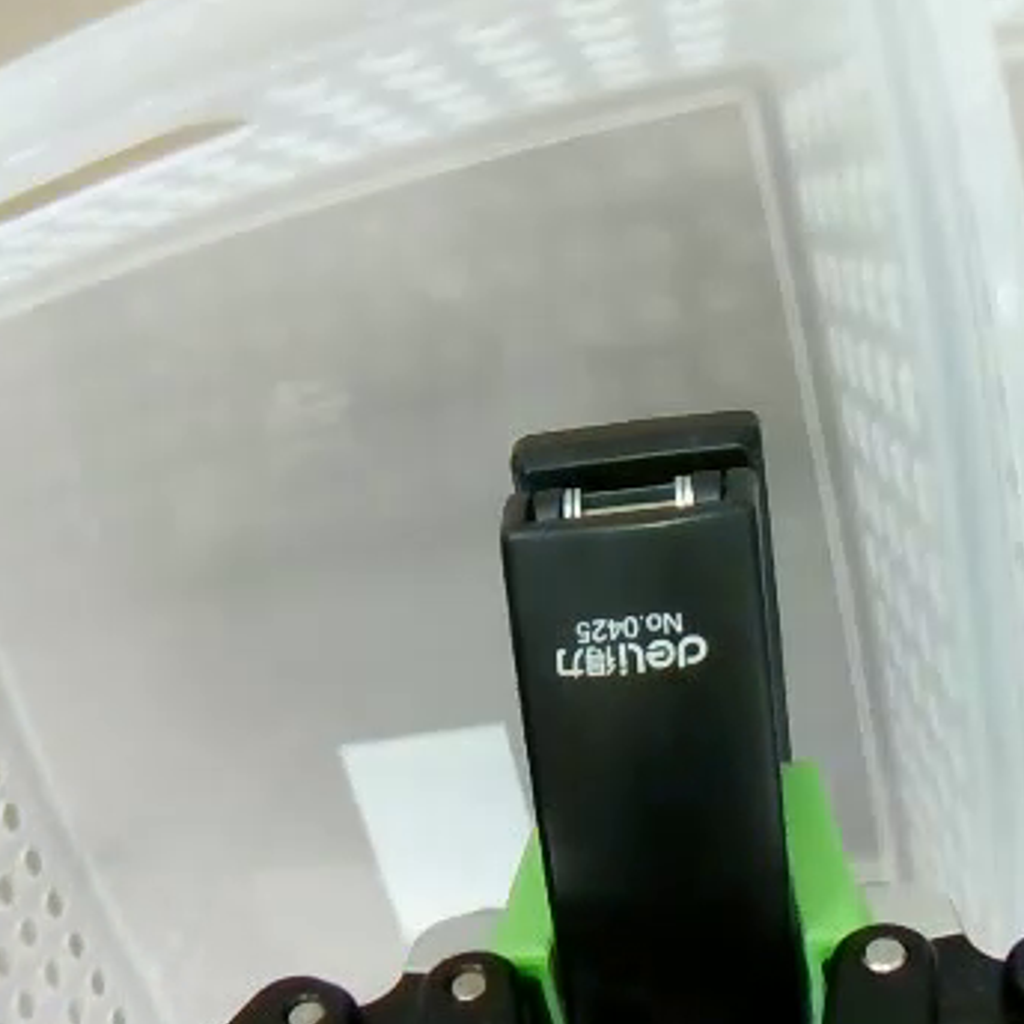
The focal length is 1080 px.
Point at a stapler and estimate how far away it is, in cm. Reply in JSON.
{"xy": [650, 790], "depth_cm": 11.4}
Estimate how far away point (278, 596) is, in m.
0.20
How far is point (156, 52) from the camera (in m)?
0.11
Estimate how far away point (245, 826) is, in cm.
22.0
